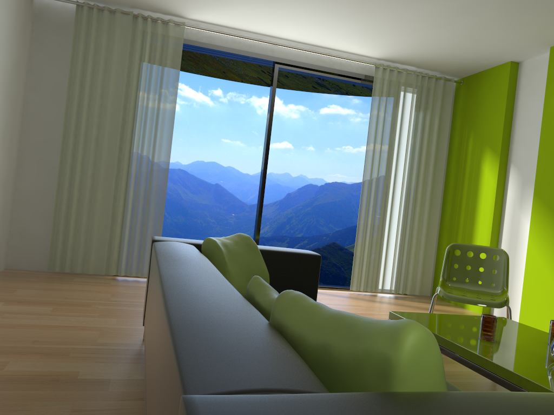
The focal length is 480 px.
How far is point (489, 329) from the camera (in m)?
2.325
